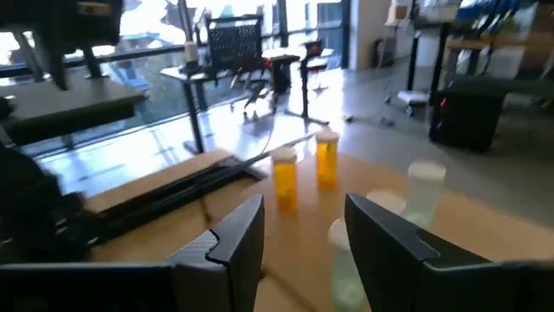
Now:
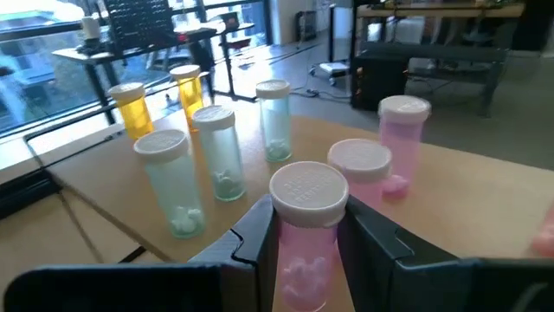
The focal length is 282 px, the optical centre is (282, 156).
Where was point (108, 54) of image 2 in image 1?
[204, 75]
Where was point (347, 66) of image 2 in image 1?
[428, 97]
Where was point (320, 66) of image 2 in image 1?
[398, 95]
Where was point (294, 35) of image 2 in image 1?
[371, 61]
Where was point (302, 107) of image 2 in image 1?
[375, 136]
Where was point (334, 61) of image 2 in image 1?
[413, 90]
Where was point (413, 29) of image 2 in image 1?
[510, 61]
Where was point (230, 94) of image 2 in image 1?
[303, 116]
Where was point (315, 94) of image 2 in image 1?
[390, 124]
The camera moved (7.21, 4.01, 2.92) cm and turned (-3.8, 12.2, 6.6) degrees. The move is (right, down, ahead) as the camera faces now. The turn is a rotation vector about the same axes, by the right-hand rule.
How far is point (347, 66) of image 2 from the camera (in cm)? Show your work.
Match in image 1: (428, 97)
Lens distortion: small
Corrected for the turn = (428, 97) rotated by (3.8, -12.2, -6.6) degrees = (352, 70)
Parallax in x = 352 − 347 = 5 px, too small to triangulate
Estimated depth ≈ 325.7 cm
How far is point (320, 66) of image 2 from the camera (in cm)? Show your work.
Match in image 1: (398, 95)
Lens distortion: small
Corrected for the turn = (398, 95) rotated by (3.8, -12.2, -6.6) degrees = (326, 70)
Parallax in x = 326 − 320 = 6 px, too small to triangulate
Estimated depth ≈ 340.1 cm
